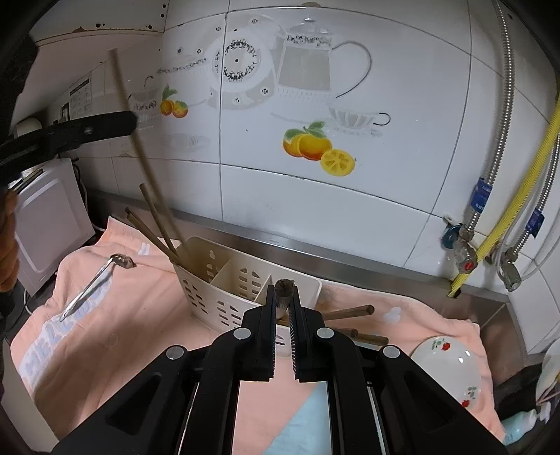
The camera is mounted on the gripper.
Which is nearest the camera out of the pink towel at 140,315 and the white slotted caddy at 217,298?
The white slotted caddy.
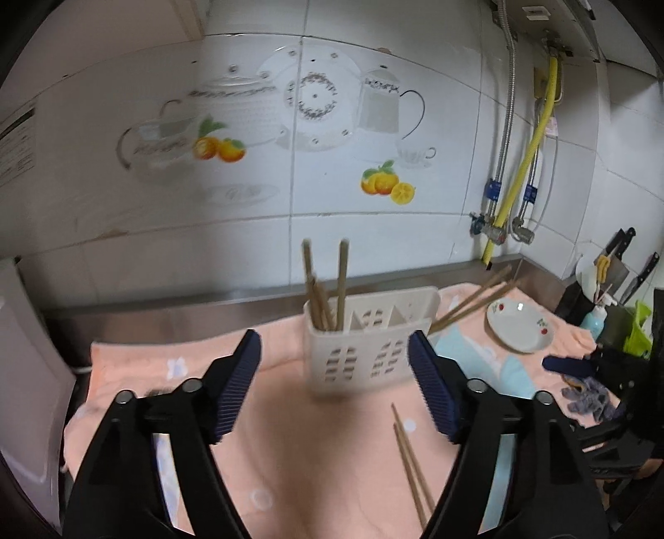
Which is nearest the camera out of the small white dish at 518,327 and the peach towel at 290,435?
The peach towel.
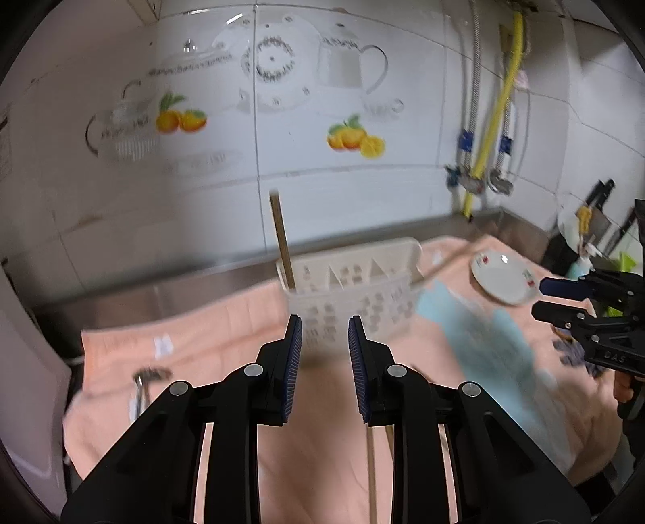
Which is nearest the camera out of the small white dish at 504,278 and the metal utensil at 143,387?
The metal utensil.
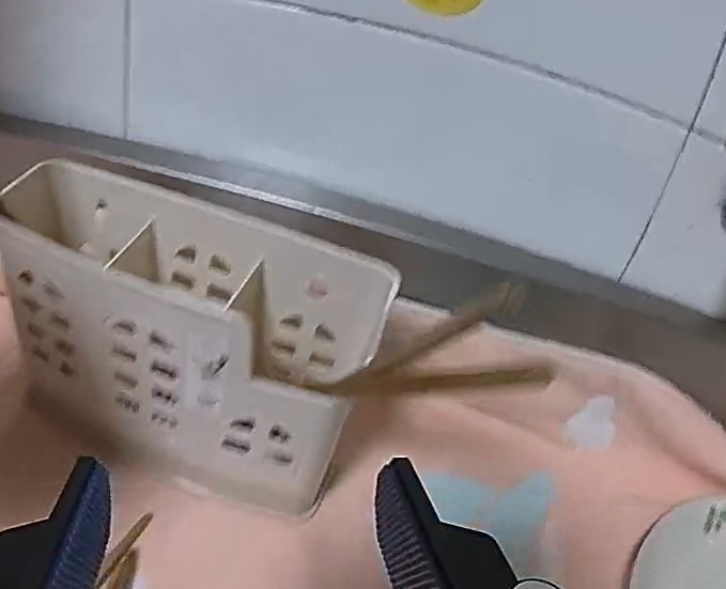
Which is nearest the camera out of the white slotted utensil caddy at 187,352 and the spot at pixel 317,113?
The white slotted utensil caddy at 187,352.
